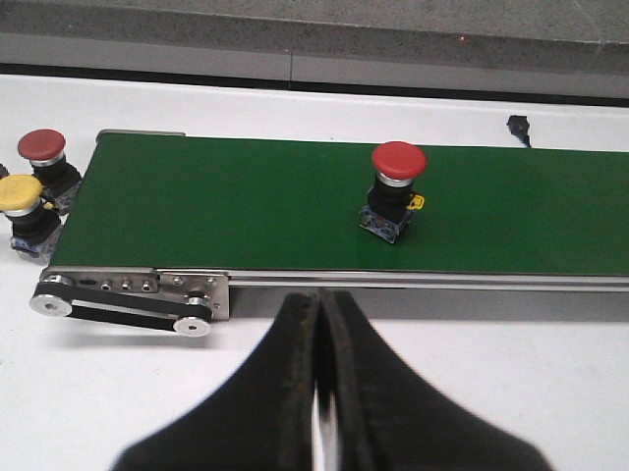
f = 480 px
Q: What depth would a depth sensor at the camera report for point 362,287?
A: about 38.0 cm
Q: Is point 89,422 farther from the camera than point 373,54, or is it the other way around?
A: point 373,54
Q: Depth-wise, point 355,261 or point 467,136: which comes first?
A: point 355,261
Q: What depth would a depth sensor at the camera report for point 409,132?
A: about 59.4 cm
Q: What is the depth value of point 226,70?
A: about 61.8 cm
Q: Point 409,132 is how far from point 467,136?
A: about 7.2 cm
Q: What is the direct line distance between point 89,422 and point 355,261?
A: about 22.3 cm
